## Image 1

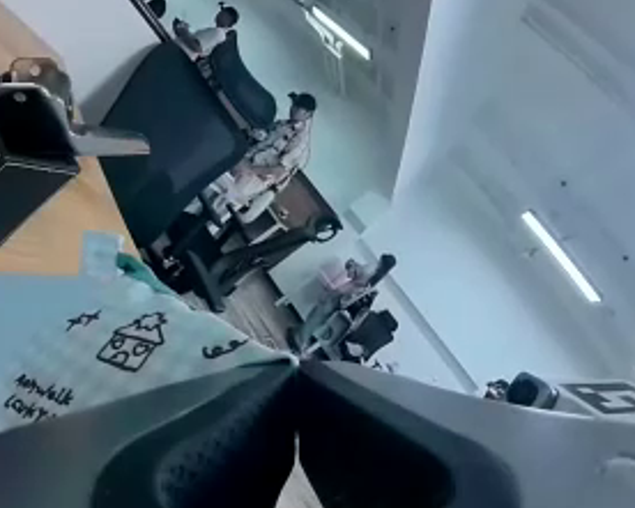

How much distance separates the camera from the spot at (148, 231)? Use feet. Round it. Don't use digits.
Four feet
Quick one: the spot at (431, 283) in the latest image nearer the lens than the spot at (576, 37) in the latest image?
No
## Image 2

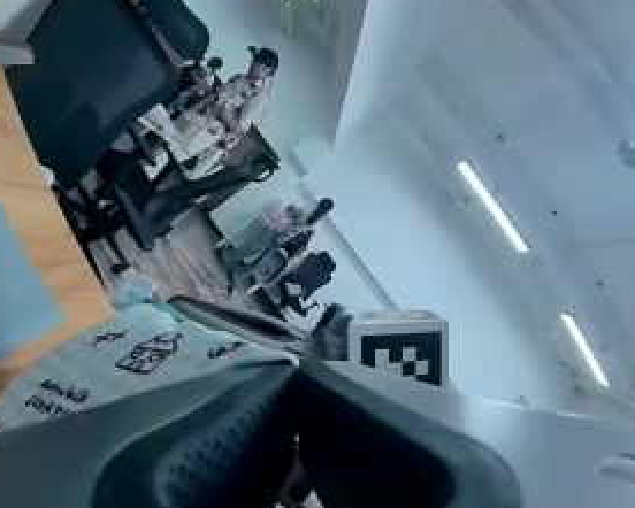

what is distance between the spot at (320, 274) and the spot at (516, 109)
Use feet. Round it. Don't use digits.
Nine feet
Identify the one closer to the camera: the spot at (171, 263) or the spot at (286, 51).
The spot at (171, 263)
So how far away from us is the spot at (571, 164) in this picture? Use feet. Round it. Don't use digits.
Ten feet
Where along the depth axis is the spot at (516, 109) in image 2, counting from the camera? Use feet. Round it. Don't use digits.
Ten feet
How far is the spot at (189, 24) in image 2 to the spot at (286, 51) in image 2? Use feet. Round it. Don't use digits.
Thirteen feet
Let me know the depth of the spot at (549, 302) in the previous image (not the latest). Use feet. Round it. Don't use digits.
Thirteen feet
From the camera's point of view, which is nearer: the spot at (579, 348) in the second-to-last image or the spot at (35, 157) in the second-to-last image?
The spot at (35, 157) in the second-to-last image
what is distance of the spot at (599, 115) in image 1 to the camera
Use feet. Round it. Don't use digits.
Eight feet
